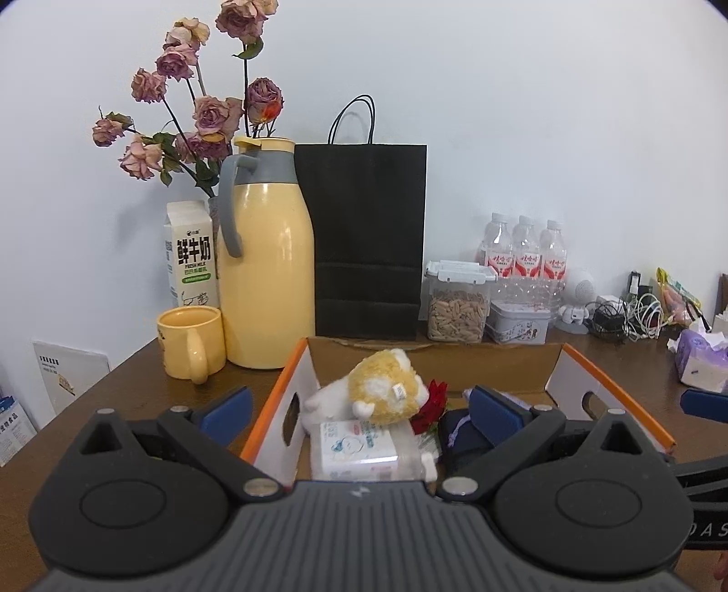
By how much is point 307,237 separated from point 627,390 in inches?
20.78

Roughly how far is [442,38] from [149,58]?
2.244 feet

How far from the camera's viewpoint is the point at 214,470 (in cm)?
6.4

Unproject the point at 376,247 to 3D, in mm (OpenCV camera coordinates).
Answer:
(23, -92, 552)

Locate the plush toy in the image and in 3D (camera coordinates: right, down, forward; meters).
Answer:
(387,387), at (0.019, 0.061, 0.246)

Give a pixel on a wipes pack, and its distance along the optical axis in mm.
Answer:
(364, 449), 242 mm

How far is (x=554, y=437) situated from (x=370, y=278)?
49.5 cm

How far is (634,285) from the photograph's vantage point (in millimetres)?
626

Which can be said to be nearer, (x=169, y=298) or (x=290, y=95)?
(x=290, y=95)

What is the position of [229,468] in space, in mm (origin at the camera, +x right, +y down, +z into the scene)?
(-29, 36, 65)

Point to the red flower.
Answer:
(432, 405)

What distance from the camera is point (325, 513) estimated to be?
5.2 centimetres

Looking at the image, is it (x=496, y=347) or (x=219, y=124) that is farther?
(x=219, y=124)

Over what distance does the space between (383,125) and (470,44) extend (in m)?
0.275

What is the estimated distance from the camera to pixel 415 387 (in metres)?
0.251

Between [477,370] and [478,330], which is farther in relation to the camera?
[478,330]

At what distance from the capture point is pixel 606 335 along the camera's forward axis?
0.591m

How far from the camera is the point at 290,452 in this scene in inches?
10.38

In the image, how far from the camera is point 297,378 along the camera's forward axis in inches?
12.91

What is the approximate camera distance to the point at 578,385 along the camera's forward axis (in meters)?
0.329

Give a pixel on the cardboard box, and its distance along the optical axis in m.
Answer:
[291, 378], 0.311 m
